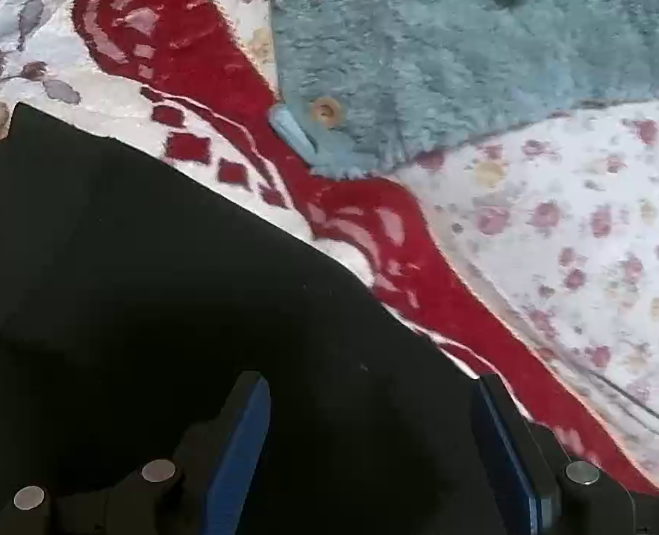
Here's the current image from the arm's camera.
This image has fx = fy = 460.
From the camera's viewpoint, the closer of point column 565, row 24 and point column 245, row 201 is point column 245, row 201.
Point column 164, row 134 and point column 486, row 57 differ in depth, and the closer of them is point column 164, row 134.
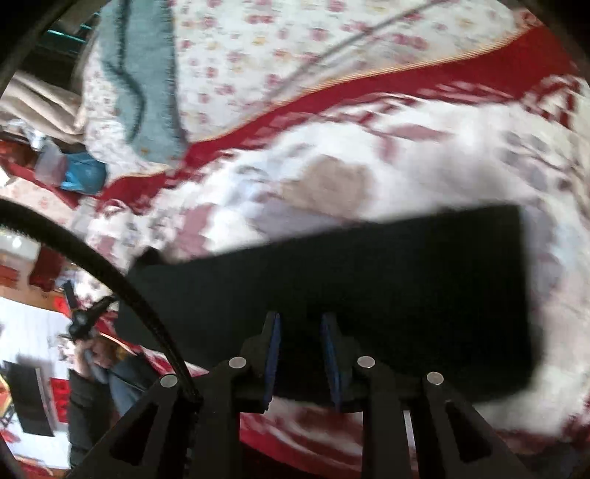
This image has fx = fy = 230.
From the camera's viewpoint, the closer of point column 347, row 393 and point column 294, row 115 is point column 347, row 393.
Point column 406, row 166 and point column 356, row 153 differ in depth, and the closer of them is point column 406, row 166.
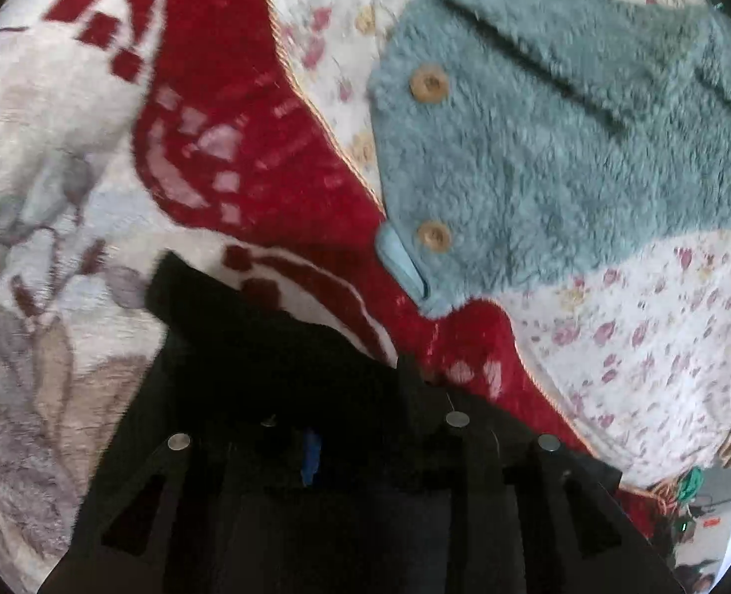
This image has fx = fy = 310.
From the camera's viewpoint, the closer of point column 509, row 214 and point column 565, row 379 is point column 509, row 214.
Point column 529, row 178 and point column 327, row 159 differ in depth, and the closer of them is point column 529, row 178.
